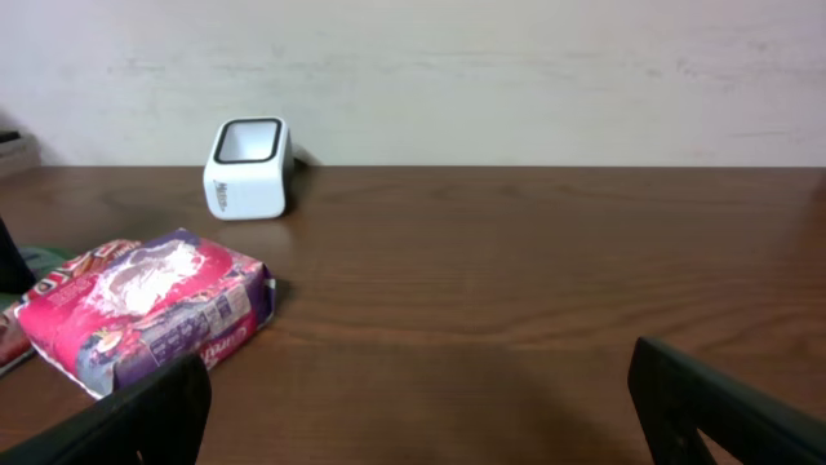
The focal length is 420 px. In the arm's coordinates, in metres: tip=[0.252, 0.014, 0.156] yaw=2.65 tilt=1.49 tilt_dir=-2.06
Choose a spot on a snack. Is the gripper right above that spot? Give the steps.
Snack: pixel (178, 299)
Where the gripper would land: below the picture
Offset right in the picture ~ -0.161 m
Offset up in the picture ~ 0.158 m
Picture right, in the arm's axes = (cos(yaw), sin(yaw)) = (cos(2.65), sin(2.65)) = (-0.882, 0.472)
Picture up, in the arm's axes = (-sin(yaw), cos(yaw)) = (-0.472, -0.882)
Move = offset right * picture right + offset up * picture up = -0.161 * (-0.882, 0.472) + 0.158 * (-0.472, -0.882) = (0.067, -0.215) m
Target = tip + move = (0.252, 0.014) + (0.067, -0.215) = (0.319, -0.201) m
Length of the move = sqrt(0.067**2 + (-0.215)**2) = 0.225 m
Lined up (within 0.02 m)? 0.225 >= 0.02, so no
